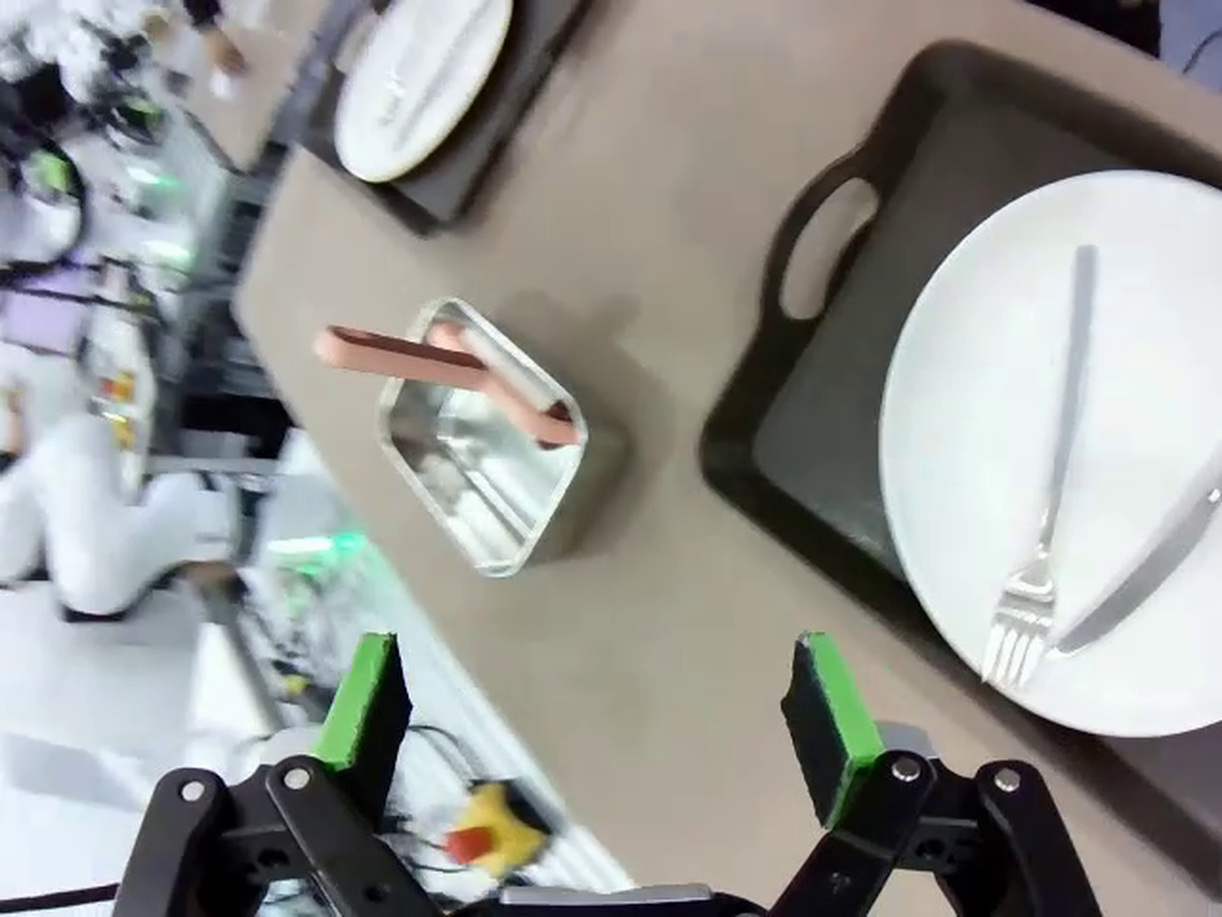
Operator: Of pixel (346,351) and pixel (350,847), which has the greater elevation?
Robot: Pixel (350,847).
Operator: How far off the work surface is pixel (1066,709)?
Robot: 2 centimetres.
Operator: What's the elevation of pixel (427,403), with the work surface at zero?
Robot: 2 centimetres.
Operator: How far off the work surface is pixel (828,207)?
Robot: 0 centimetres.
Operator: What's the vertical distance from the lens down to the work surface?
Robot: 35 centimetres.
